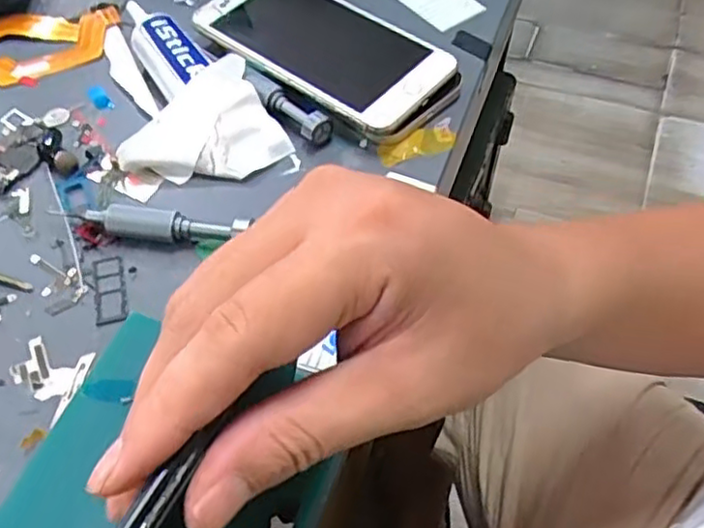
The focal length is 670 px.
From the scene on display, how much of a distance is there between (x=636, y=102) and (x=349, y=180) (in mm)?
1476

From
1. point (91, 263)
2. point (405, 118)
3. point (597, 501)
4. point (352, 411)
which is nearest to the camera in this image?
point (352, 411)

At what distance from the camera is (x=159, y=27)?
39.3 centimetres

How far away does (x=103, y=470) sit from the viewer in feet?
0.558

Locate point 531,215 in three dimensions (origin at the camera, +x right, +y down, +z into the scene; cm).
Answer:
(34.5, -9.4, 130.6)

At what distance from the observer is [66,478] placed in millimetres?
260

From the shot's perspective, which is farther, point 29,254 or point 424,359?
point 29,254

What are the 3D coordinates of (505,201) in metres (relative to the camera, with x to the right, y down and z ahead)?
(0.299, -0.122, 1.322)

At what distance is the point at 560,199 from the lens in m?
1.328

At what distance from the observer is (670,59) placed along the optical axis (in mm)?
1543

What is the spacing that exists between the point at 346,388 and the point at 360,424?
1.0 centimetres

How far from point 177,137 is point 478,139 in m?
0.677

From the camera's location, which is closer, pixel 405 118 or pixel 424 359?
pixel 424 359

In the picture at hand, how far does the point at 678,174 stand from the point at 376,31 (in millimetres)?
1149

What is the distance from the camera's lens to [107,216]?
0.328 m

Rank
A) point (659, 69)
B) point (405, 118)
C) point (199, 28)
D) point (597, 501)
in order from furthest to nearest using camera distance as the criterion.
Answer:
point (659, 69), point (597, 501), point (199, 28), point (405, 118)

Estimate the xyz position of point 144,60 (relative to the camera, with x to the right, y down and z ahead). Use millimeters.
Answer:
(-124, -122, 396)

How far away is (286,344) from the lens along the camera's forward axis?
0.571 ft

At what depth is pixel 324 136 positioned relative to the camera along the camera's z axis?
370 millimetres

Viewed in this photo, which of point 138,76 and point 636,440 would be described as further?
point 636,440

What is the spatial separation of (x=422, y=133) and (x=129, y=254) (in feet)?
0.564

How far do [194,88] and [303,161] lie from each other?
2.93 inches

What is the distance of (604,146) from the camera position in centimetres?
142.4
